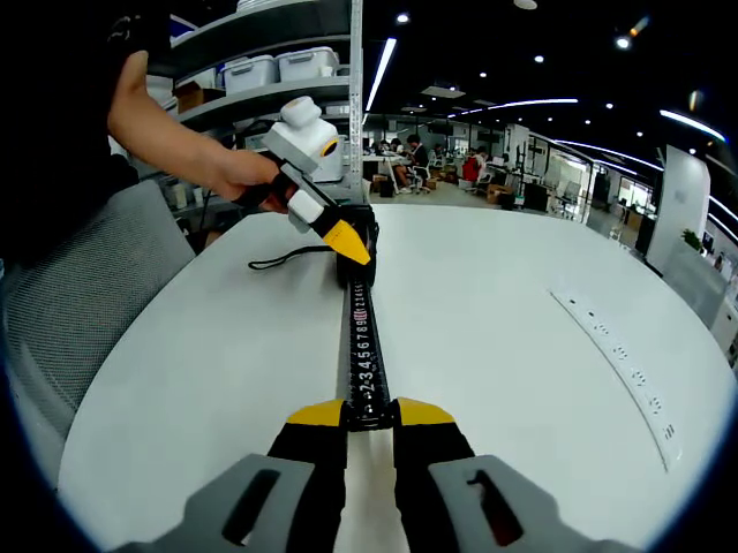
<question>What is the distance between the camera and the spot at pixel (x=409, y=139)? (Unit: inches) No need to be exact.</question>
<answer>about 158in</answer>
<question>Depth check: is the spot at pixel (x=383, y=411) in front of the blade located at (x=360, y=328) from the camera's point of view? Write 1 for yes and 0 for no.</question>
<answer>1</answer>
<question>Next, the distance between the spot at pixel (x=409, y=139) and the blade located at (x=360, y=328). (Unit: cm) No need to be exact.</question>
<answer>about 483cm</answer>
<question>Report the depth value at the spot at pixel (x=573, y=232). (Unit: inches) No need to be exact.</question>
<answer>about 22in</answer>
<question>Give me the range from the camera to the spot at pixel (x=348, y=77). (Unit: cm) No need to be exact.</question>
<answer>about 74cm</answer>
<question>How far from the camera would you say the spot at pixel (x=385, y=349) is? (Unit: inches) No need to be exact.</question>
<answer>about 8in</answer>
